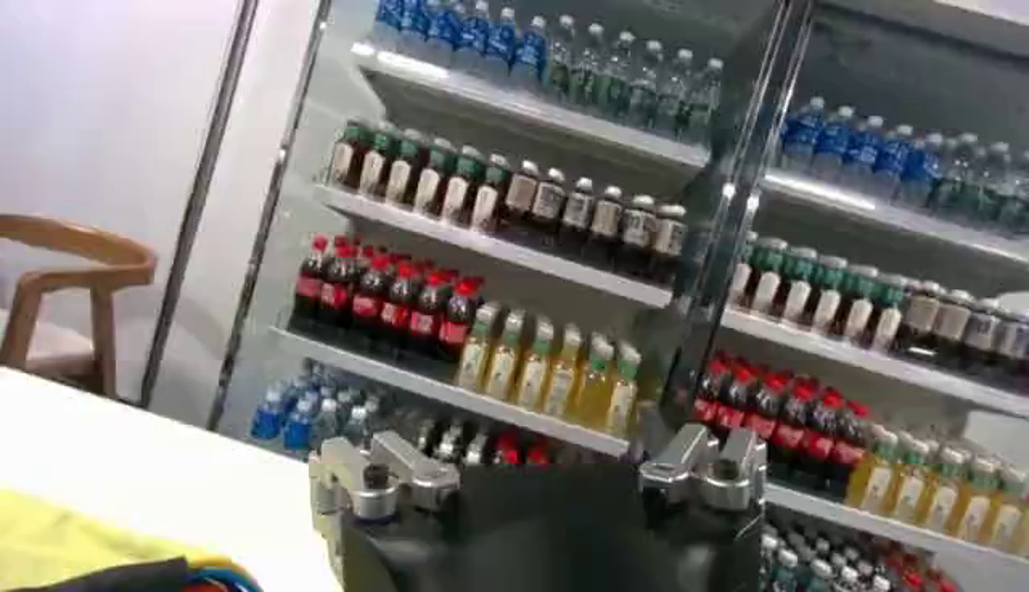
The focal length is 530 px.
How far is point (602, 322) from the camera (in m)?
1.598
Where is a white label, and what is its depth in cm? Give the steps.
Pixel: (941, 505)
Edge pixels: (933, 530), (948, 486)
Apparent span = √((948 - 933)² + (530 - 486)²) = 46 px
True span ≈ 11.0 cm
Distance from the camera = focal length · true span / apparent span = 530 · 11.0 / 46 = 126.7 cm
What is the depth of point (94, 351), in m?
1.413
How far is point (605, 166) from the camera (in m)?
1.495
